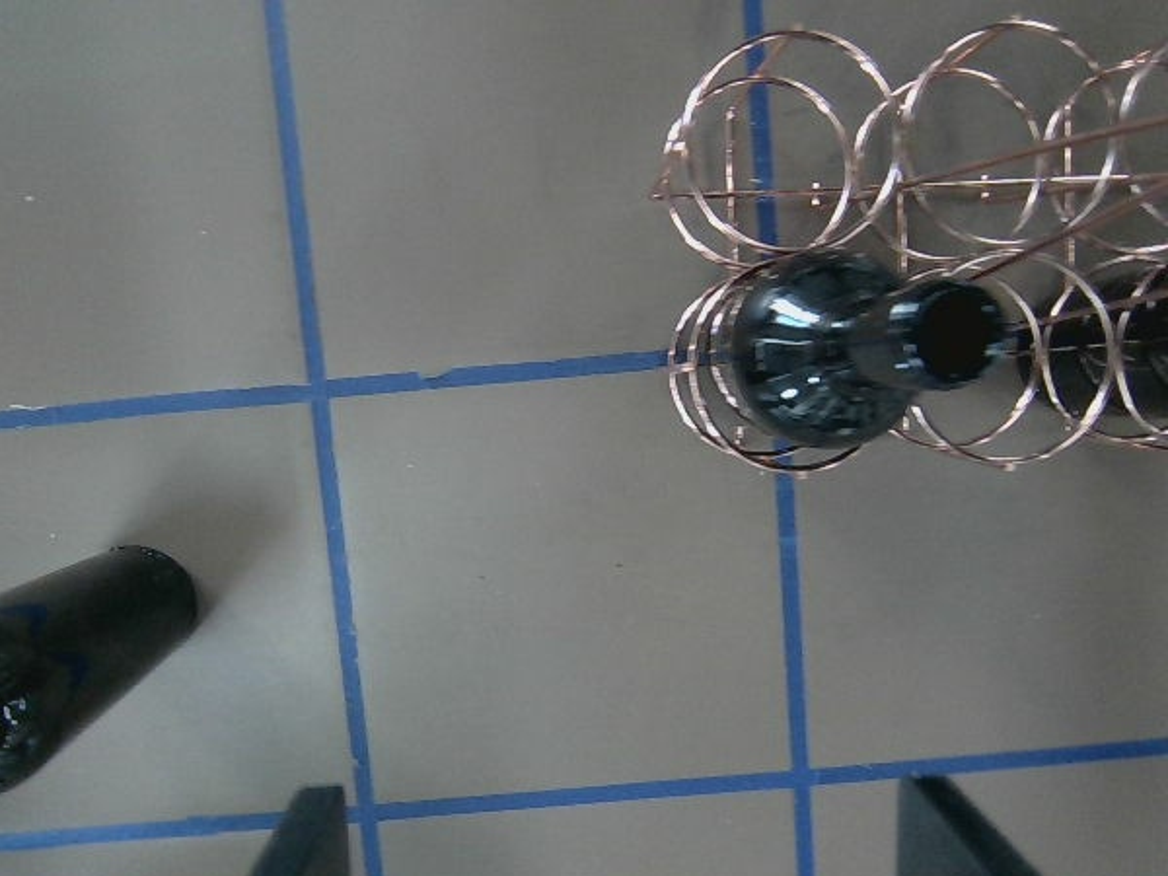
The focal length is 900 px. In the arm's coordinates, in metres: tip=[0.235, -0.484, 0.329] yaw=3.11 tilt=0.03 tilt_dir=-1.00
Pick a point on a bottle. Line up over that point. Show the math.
Bottle: pixel (24, 666)
Where the gripper would land: (584, 533)
Error right in the picture ≈ -0.216 m
Error up in the picture ≈ -0.025 m
Picture right, in the arm's axes = (cos(yaw), sin(yaw)) = (cos(3.11), sin(3.11)) = (-1.000, 0.032)
Picture up, in the arm's axes = (-sin(yaw), cos(yaw)) = (-0.032, -1.000)
Move = error right × picture right + error up × picture up = -0.216 × (-1.000, 0.032) + (-0.025) × (-0.032, -1.000) = (0.217, 0.018) m
Target = tip + move = (0.235, -0.484) + (0.217, 0.018) = (0.452, -0.466) m
Length of the move = √(0.217² + 0.018²) = 0.218 m
Already lined up (within 0.02 m)? 0.218 ≥ 0.02, so no
